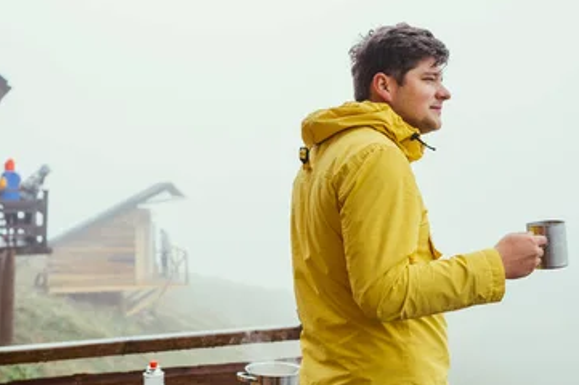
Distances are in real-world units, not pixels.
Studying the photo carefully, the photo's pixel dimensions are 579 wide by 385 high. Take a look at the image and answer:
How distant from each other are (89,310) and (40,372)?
7.90 m

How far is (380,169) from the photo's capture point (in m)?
1.47

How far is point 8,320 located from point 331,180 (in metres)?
13.6

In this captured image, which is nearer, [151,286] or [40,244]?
[40,244]

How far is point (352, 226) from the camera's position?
1477mm

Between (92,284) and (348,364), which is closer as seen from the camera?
(348,364)

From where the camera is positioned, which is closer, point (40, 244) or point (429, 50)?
point (429, 50)

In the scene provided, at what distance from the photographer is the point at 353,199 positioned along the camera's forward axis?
1474 mm

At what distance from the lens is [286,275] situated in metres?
71.0

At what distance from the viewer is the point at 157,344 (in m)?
3.22

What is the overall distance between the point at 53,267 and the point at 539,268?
22927mm

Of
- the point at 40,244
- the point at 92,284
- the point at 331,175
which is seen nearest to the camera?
the point at 331,175

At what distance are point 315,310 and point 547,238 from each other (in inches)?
24.4

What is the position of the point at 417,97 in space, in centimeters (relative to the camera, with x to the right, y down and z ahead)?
(31, -23, 171)

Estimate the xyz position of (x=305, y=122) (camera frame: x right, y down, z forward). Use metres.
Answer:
(0.04, -0.17, 1.70)

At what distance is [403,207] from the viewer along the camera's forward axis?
148cm

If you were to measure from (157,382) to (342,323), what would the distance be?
4.88 feet

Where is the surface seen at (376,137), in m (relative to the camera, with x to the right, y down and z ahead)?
(0.19, -0.12, 1.54)

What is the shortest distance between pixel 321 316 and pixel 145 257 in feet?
74.4

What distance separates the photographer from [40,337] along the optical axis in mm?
19133

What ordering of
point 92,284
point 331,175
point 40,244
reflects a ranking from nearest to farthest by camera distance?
point 331,175 → point 40,244 → point 92,284

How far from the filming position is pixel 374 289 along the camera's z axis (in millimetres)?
1442

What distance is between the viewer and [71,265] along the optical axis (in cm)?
2291
